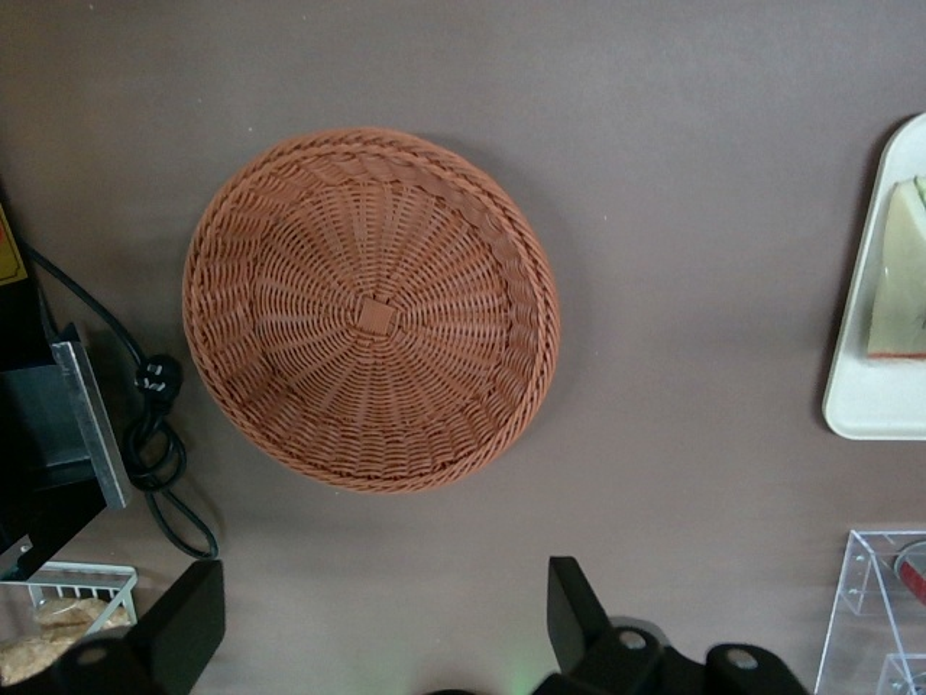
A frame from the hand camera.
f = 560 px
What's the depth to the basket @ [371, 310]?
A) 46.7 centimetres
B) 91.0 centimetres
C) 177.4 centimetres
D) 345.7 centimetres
A)
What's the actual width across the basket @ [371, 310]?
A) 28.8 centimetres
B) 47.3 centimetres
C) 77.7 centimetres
A)
